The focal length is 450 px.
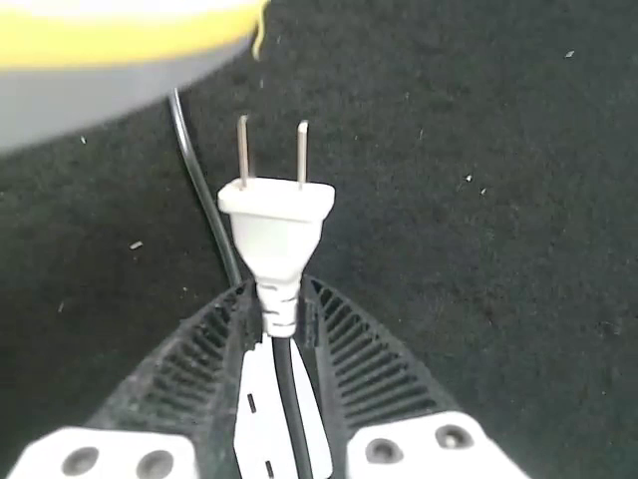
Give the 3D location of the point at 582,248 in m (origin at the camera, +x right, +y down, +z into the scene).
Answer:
(0.120, 0.007, 0.204)

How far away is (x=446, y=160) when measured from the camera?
0.648 feet

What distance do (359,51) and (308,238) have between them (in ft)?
0.390

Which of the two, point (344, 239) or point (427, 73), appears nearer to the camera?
point (344, 239)

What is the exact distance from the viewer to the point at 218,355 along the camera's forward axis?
0.307 feet

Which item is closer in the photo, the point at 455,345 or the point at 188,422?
the point at 188,422

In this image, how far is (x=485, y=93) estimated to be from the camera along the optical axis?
20.7 cm

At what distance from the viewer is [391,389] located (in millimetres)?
88

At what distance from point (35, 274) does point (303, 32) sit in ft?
0.462

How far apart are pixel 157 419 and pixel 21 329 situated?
0.105 metres

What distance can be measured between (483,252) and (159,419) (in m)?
0.154

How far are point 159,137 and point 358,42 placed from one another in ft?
0.309

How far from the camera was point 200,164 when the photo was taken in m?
0.176

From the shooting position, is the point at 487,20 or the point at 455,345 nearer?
the point at 455,345

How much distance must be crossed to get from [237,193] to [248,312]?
0.097 ft

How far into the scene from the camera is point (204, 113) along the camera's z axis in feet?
0.587

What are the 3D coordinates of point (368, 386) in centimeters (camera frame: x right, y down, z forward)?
(1.1, 3.0, 8.9)

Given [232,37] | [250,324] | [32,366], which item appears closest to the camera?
[232,37]

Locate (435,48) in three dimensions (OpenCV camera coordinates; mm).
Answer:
(55, -84, 206)

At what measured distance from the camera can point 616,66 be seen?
22.5 centimetres

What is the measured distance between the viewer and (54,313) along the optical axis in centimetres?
15.8

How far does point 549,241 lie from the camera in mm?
201

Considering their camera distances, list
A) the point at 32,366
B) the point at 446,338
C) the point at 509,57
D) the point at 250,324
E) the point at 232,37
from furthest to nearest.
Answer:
the point at 509,57 → the point at 446,338 → the point at 32,366 → the point at 250,324 → the point at 232,37
